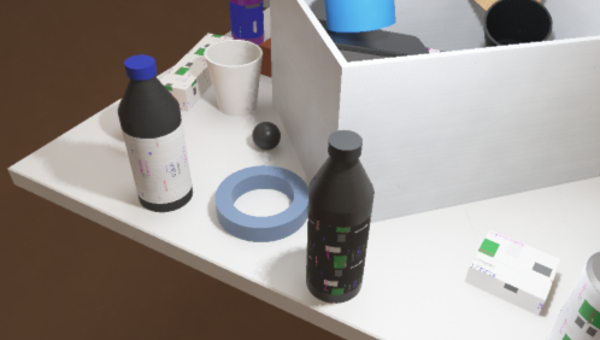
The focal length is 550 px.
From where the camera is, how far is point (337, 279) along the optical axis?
54.7 cm

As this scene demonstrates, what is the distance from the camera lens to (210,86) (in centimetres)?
90.7

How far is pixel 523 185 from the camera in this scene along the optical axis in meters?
0.704

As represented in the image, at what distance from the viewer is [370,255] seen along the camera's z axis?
62.6 cm

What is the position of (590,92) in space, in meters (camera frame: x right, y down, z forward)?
(0.350, -0.094, 0.629)

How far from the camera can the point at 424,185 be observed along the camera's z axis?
2.133 ft

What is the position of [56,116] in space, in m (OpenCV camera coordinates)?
(-0.814, -0.178, 1.939)

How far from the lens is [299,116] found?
0.718m

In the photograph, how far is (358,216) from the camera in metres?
0.497

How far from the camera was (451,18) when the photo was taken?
0.863 meters

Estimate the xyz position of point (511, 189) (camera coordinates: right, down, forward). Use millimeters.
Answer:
(282, 26, 703)

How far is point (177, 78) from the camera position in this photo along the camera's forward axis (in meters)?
0.848
